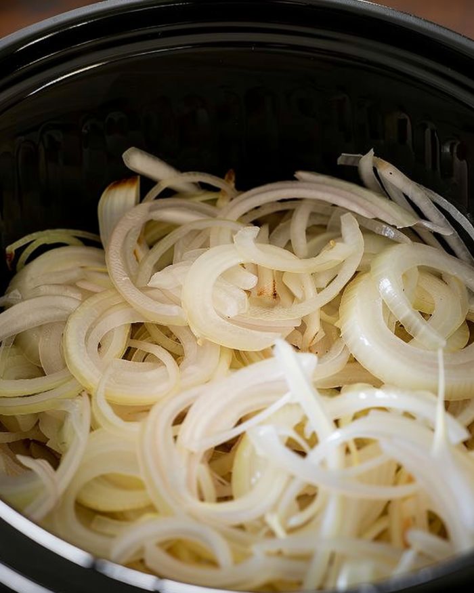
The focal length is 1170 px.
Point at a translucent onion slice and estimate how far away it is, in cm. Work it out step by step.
Position in the image: (116, 205)
Edges: (100, 239), (134, 177)
Apparent size = sqrt((134 - 100)**2 + (239 - 177)**2) = 71 px
True size ~ 3.3 cm
Depth = focal length * true size / apparent size = 1170 * 3.3 / 71 = 54.4 cm
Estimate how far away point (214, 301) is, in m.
0.49
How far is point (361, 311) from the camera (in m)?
0.48
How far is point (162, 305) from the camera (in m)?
0.50
